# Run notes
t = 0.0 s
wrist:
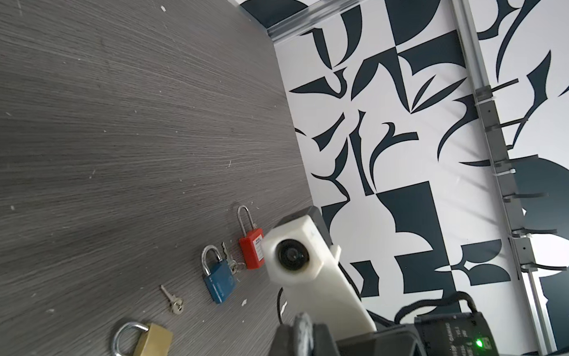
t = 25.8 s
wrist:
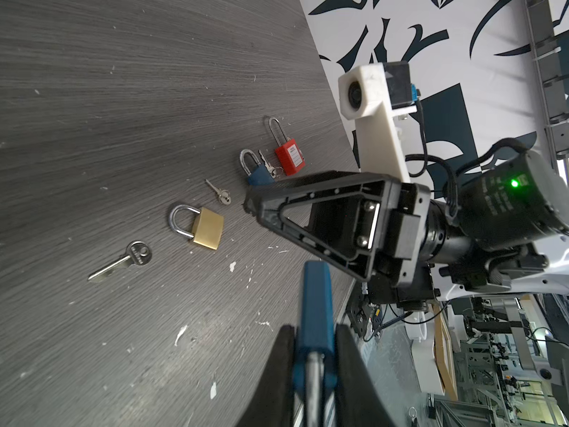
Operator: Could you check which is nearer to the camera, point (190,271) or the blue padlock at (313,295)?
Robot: the blue padlock at (313,295)
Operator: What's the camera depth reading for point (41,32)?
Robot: 19.2 centimetres
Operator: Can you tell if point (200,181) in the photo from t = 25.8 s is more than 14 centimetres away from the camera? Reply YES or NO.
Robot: YES
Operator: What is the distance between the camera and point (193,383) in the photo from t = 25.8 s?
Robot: 22.2 centimetres
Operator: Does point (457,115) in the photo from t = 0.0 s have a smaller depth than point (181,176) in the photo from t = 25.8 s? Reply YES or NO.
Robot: NO
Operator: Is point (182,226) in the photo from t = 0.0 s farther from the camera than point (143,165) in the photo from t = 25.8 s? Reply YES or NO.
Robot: YES
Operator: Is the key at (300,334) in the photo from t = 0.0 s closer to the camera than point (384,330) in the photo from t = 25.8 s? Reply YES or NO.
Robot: YES
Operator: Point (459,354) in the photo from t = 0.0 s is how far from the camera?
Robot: 18.9 centimetres
